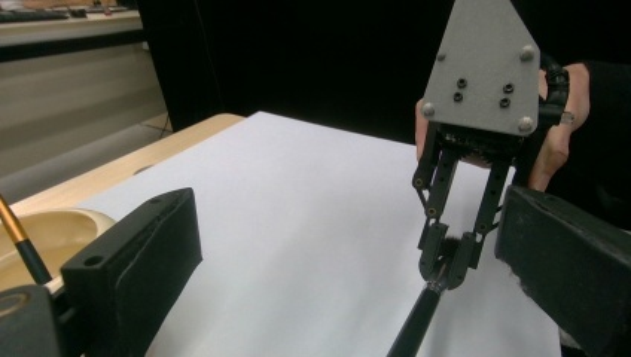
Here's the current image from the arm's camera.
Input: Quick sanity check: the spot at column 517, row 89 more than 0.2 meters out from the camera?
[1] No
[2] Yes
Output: [1] No
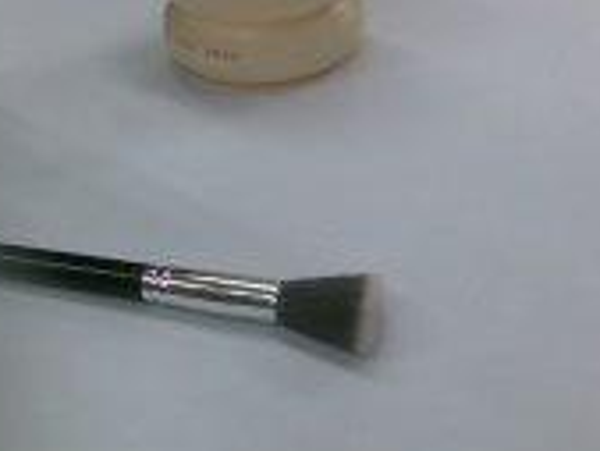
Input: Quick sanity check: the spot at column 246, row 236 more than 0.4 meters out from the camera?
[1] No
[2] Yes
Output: [1] No
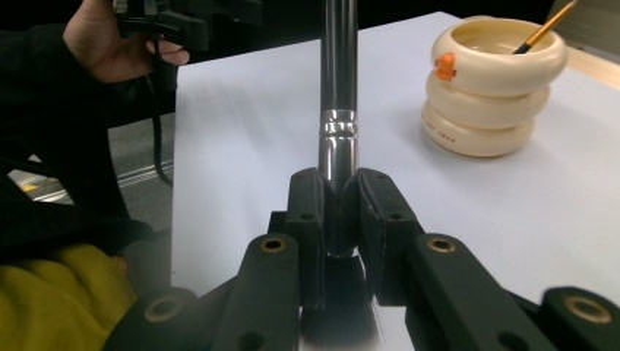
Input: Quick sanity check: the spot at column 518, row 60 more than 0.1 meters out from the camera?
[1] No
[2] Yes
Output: [2] Yes
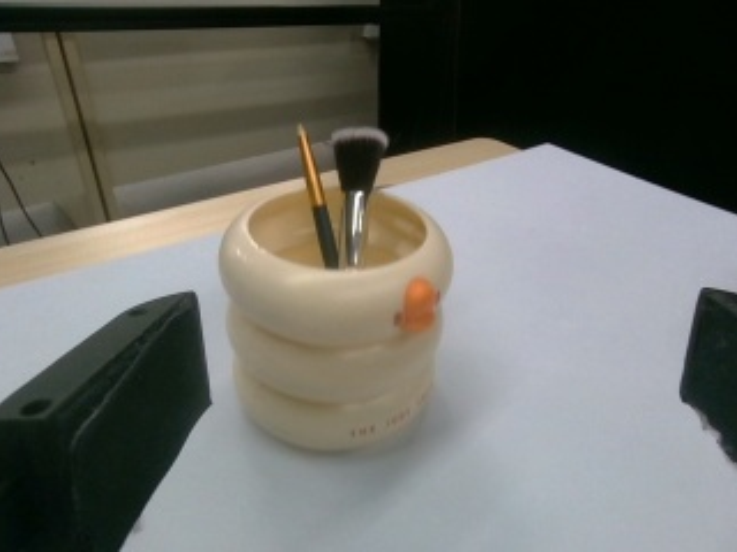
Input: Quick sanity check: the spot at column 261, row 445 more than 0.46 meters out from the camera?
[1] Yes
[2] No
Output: [2] No
